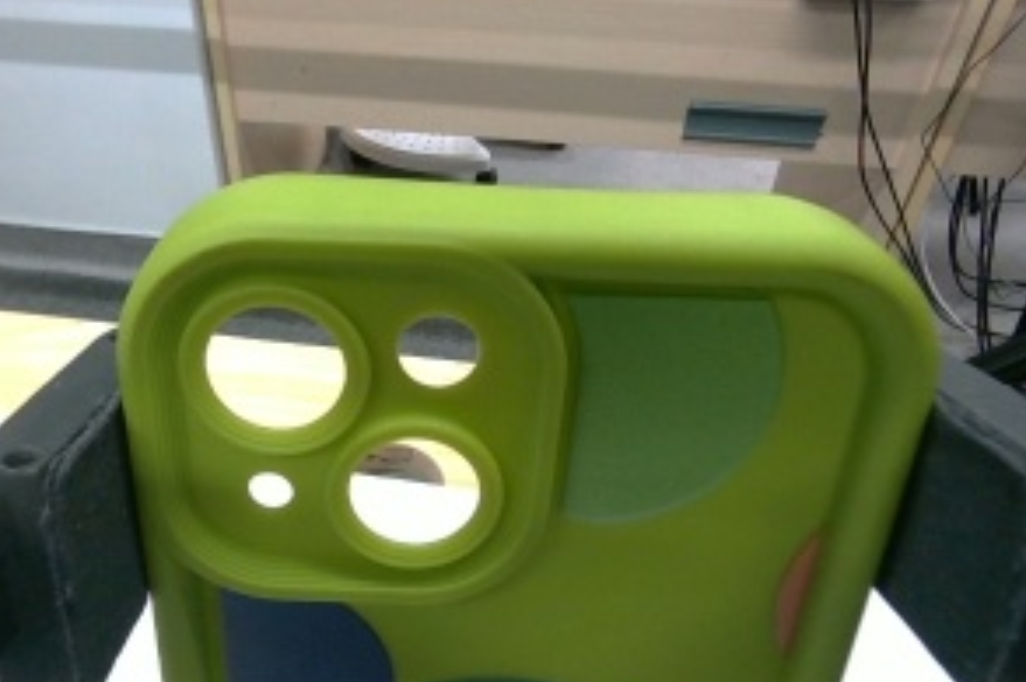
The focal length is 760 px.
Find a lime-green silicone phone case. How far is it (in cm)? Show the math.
Location: (681, 417)
Edge pixels: (134, 449), (912, 449)
Size in the image = 912 - 134 = 778 px
Actual size ≈ 7.8 cm
Distance from the camera = focal length · actual size / size in the image = 760 · 7.8 / 778 = 7.6 cm
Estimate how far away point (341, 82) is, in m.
1.311
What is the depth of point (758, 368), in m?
0.075
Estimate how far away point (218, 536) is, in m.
0.081
